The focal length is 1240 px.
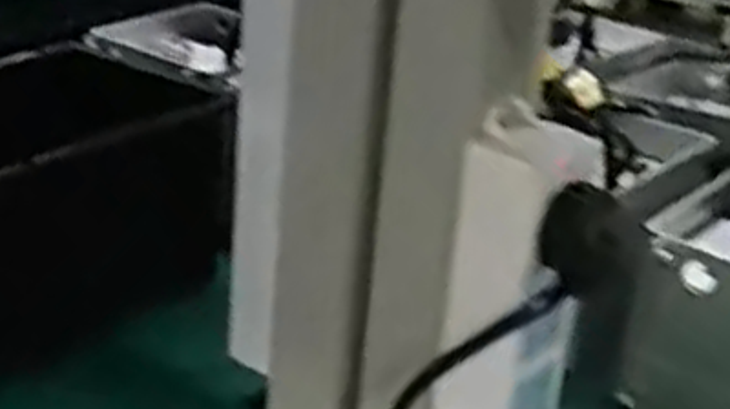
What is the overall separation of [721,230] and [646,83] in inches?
9.08

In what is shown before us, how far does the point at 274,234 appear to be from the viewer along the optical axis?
0.576m

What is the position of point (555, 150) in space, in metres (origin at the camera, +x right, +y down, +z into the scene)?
(0.073, -0.021, 0.486)

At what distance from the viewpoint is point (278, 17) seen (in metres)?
0.529

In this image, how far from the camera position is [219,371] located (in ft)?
2.117

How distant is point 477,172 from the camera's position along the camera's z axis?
482 mm

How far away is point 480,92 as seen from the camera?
0.479 m

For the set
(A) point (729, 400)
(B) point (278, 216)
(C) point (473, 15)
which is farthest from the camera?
(A) point (729, 400)

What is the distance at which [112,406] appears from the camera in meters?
0.605

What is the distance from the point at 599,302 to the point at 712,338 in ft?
0.189

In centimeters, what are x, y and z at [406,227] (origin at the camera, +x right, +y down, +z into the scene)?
(1.7, 0.9, 52.0)

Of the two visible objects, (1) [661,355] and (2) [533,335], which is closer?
(2) [533,335]

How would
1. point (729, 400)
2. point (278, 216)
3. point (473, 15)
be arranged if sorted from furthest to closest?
point (729, 400)
point (278, 216)
point (473, 15)

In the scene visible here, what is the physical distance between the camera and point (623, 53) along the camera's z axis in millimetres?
915

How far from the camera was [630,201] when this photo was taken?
26.18 inches

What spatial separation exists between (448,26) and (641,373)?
262mm

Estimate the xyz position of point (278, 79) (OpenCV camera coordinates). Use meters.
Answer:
(-0.038, -0.055, 0.544)

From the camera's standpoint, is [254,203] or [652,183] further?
[652,183]

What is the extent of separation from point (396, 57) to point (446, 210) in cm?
6.4

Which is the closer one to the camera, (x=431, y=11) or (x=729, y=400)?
(x=431, y=11)

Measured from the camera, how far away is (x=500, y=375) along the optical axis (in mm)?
500

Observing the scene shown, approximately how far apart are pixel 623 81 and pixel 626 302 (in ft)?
0.918

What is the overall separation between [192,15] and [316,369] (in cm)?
41.0
